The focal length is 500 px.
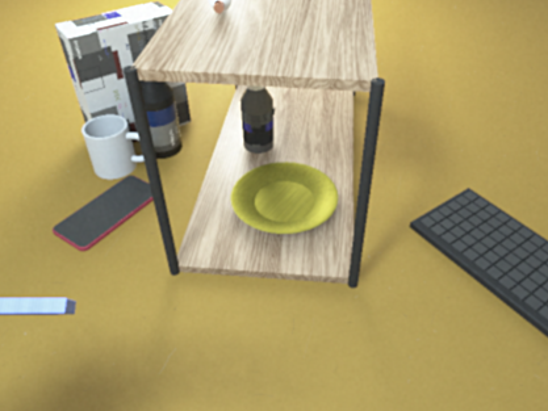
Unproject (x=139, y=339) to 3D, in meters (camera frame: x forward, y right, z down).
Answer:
(0.605, -0.155, 0.155)

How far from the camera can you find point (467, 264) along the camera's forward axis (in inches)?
25.76

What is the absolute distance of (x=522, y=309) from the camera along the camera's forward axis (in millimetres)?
603

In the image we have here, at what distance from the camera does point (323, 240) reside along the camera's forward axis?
694 millimetres

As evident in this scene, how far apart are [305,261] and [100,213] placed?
313 millimetres

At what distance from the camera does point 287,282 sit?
0.658m

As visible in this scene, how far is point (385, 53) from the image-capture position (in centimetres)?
113.9

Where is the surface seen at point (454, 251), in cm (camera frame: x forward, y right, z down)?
(67.1, 24.3, 6.2)

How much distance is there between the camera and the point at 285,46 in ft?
1.663

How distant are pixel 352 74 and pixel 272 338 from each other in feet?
1.049

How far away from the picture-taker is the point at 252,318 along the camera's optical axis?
0.621 metres

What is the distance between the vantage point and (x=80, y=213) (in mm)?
751

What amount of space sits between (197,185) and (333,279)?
0.917 feet

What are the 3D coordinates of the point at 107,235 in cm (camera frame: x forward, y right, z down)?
(72.6, -23.5, 4.2)

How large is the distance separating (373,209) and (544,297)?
10.09 inches

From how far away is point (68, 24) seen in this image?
763 millimetres
